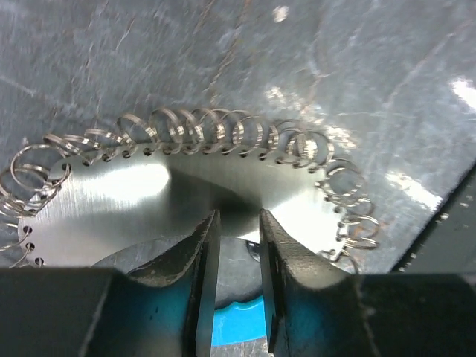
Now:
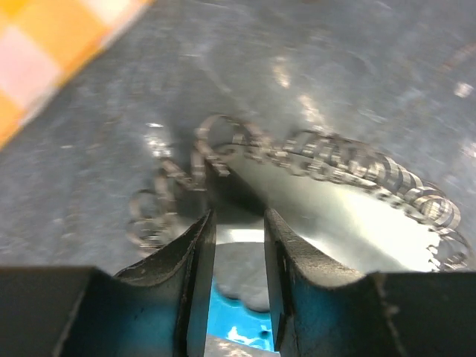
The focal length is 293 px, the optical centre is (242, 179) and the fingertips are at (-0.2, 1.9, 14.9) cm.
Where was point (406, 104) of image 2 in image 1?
[226, 46]
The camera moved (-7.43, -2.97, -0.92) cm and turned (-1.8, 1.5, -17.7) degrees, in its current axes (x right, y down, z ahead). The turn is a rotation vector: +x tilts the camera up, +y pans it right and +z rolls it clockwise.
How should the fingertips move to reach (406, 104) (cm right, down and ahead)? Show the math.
In image 1: (226, 46)
Lens distortion: small
Without the rotation = (226, 46) rotated by (1.8, -1.5, 17.7) degrees = (261, 35)
Disparity in x = 261 - 406 = -145 px
Pixels from centre = 261 - 242 = 19 px
Depth = (focal length * move right - pixels from centre * move ahead) / disparity = (293 * (-7.43) - 19 * (-0.92)) / (-145) = (-2176.99 - (-17.48)) / (-145) = -2159.51 / (-145) = 14.9 cm
Right of the camera: about 8.5 cm
Down from the camera: about -3.9 cm
From the fingertips = (right, down, depth) - fingertips = (8.5, -3.9, 14.9) - (-0.2, 1.9, 14.9) = (8.7, -5.8, 0.0) cm
Between the fingers? no
